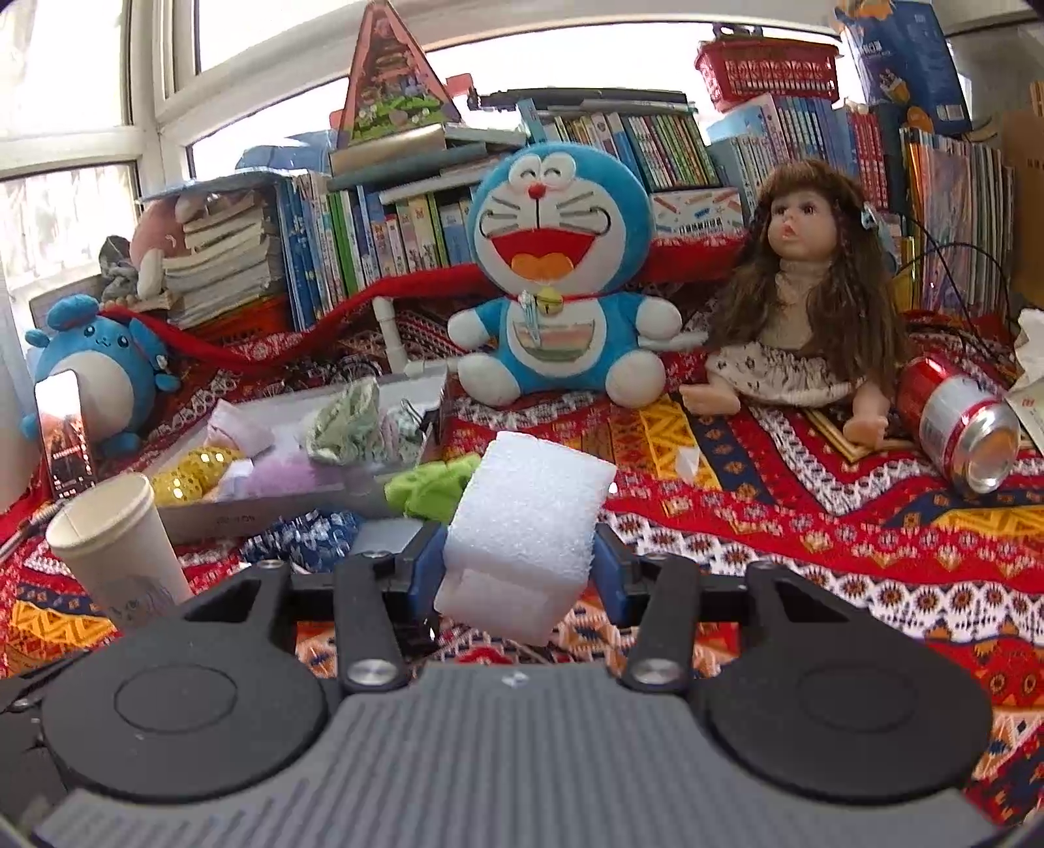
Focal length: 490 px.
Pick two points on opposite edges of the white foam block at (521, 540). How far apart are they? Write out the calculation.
Actual size: about 6.5 cm
Opposite edges: (494, 633), (551, 442)
Apparent size = sqrt((551 - 494)^2 + (633 - 442)^2) = 199 px
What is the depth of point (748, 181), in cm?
50.9
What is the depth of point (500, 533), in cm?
13.4
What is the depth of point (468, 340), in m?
0.477
